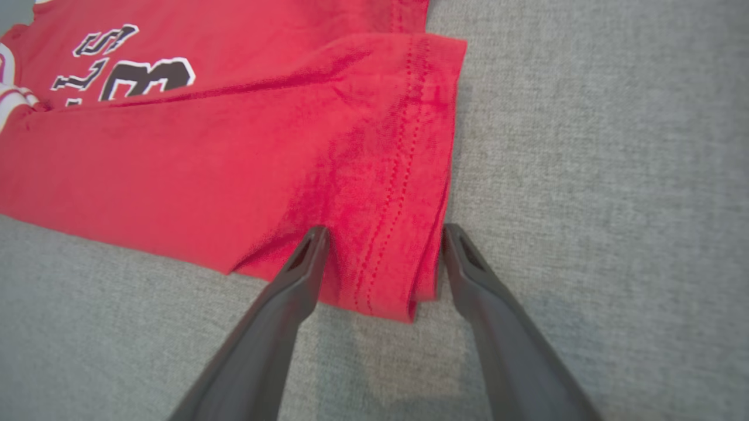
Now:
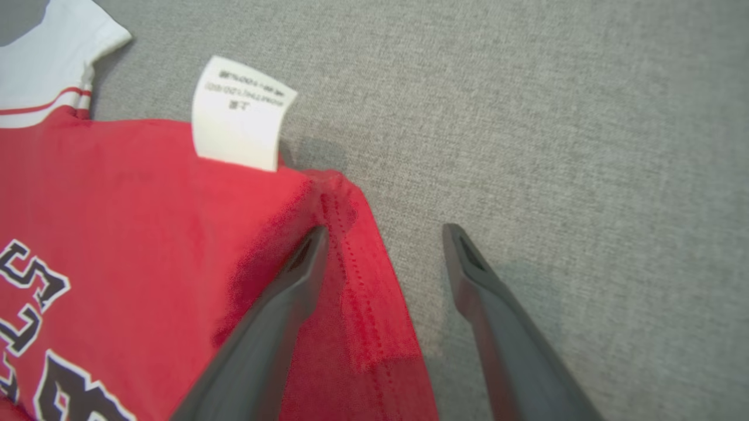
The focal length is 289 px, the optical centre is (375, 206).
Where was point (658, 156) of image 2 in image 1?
out of view
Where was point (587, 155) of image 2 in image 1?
out of view
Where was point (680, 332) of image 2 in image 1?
[584, 35]
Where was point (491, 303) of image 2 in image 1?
on the gripper
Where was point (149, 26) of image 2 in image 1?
out of view
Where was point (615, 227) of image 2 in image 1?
out of view
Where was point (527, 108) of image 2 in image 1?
out of view
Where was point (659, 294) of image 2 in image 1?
[562, 16]
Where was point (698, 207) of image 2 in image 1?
out of view
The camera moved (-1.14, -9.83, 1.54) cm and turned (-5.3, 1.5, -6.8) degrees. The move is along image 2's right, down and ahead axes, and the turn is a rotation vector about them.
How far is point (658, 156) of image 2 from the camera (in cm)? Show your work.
In image 1: out of view, so can't triangulate
Depth: about 9.4 cm
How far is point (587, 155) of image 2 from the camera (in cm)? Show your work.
In image 1: out of view, so can't triangulate
Depth: about 9.8 cm
